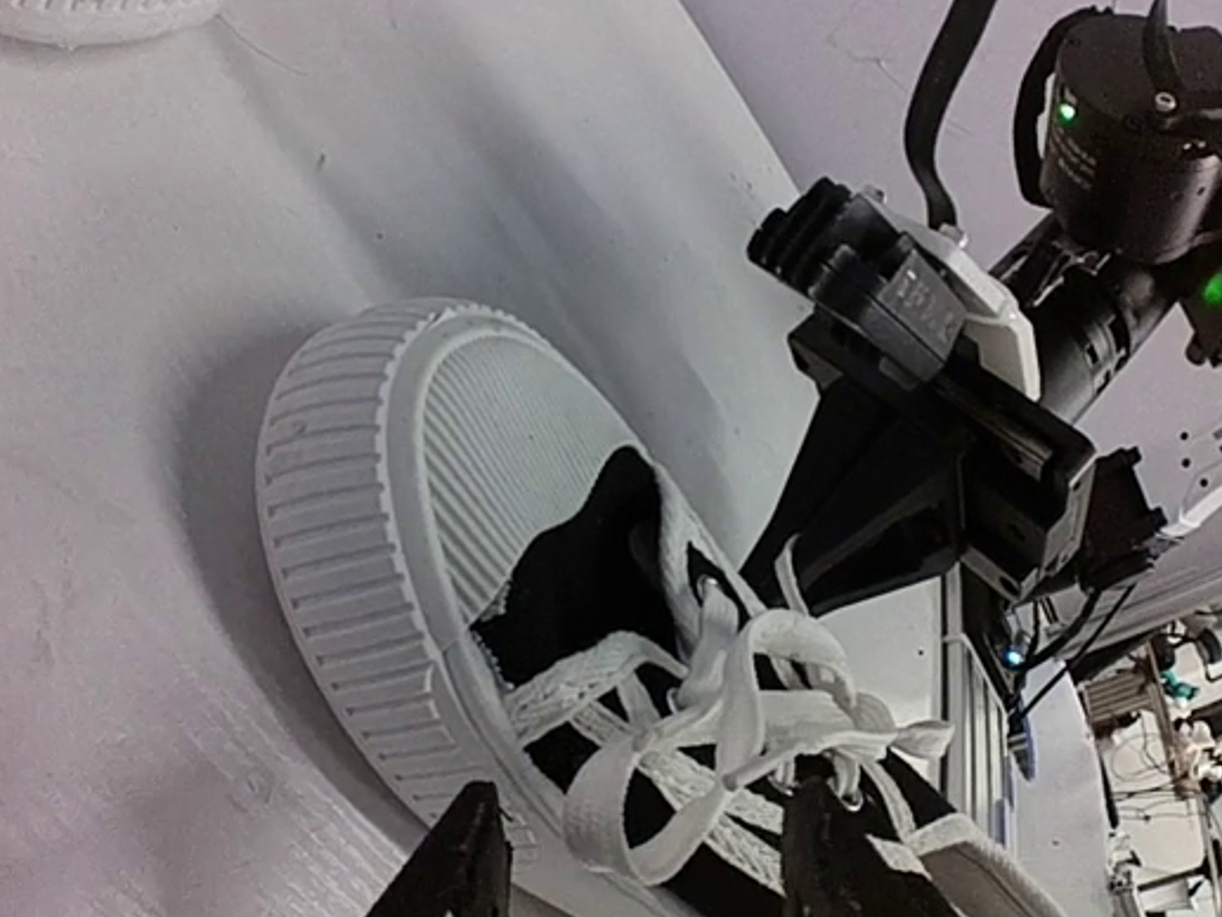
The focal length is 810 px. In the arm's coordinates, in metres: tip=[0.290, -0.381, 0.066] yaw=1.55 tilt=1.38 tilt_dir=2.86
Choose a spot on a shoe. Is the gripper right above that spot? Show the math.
Shoe: at (518, 615)
Where the gripper would land: (615, 817)
Gap right in the image ≈ -0.013 m
Gap up in the image ≈ 0.029 m
Image right, in the arm's axes = (cos(yaw), sin(yaw)) = (cos(1.55), sin(1.55)) = (0.021, 1.000)
Image up, in the arm's axes = (-sin(yaw), cos(yaw)) = (-1.000, 0.021)
Move = gap right × image right + gap up × image up = -0.013 × (0.021, 1.000) + 0.029 × (-1.000, 0.021) = (-0.029, -0.012) m
New position = tip + move = (0.290, -0.381) + (-0.029, -0.012) = (0.261, -0.393) m
Length of the move = √((-0.029)² + (-0.012)²) = 0.031 m
Lined up (within 0.02 m)? 0.031 ≥ 0.02, so no
